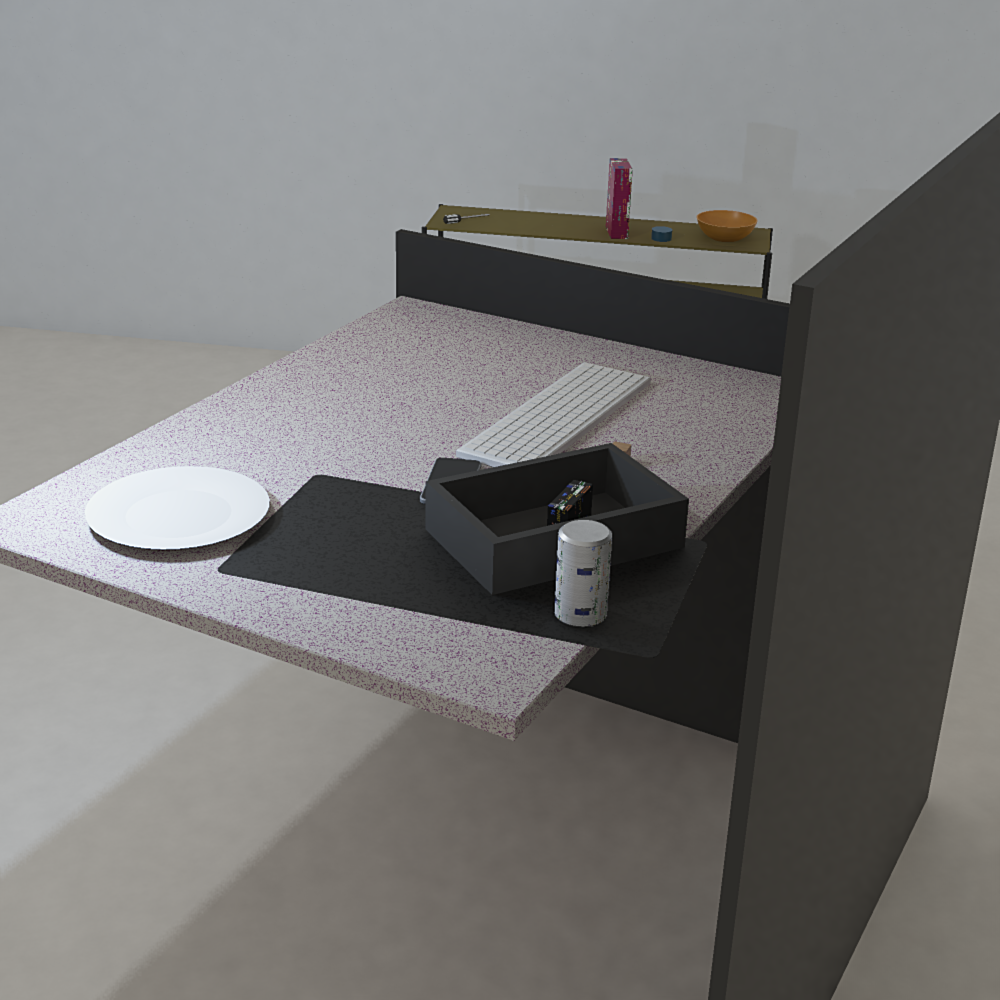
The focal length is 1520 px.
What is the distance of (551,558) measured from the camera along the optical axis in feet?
6.508

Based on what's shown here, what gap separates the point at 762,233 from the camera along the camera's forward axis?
358.6cm

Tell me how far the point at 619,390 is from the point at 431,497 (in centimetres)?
58.0

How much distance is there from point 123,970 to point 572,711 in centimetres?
105.8

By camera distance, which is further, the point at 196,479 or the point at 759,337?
the point at 759,337

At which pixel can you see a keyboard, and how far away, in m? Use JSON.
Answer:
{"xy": [555, 416], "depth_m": 2.439}

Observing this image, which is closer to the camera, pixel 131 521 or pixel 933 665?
pixel 131 521

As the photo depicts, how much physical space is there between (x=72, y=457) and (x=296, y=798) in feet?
5.387

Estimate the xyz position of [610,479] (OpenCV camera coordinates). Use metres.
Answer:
(0.161, -0.030, 2.208)

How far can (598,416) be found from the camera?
2451mm

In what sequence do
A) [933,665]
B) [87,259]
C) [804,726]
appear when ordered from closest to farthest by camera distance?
[804,726]
[933,665]
[87,259]

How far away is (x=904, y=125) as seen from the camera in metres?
4.223

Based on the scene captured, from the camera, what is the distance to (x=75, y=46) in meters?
4.519

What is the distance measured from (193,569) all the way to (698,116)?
276.4cm

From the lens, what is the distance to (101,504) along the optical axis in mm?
2130

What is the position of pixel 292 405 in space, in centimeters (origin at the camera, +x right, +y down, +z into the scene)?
(-34.1, -15.5, 249.4)

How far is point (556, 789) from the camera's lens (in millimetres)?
2869

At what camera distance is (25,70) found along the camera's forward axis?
15.019 feet
